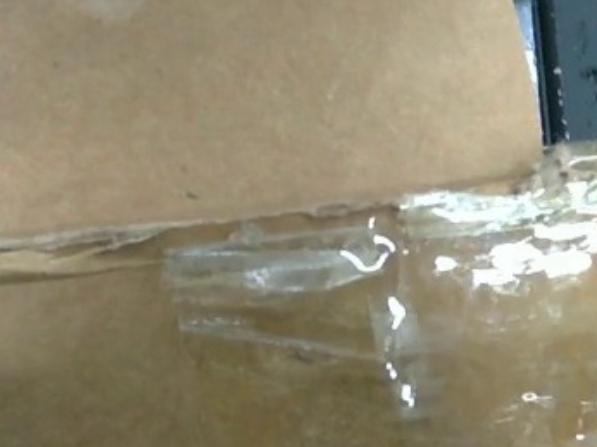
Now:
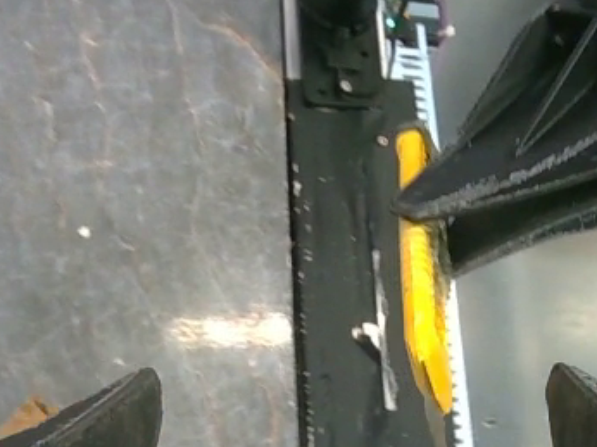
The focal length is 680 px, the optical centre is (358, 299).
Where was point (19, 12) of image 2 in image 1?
out of view
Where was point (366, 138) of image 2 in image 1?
out of view
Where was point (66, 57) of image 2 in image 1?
out of view
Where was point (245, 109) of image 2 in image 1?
out of view
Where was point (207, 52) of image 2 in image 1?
out of view
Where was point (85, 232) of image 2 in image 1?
out of view
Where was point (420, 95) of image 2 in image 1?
out of view
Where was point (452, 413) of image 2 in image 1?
out of view
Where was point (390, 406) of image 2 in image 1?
out of view
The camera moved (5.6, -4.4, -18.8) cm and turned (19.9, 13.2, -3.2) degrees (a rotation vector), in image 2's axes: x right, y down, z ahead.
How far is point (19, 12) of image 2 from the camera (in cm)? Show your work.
Same point in image 1: out of view, so can't triangulate
Depth ≈ 51.9 cm
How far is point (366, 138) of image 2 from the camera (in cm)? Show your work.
Same point in image 1: out of view, so can't triangulate
Depth ≈ 56.8 cm
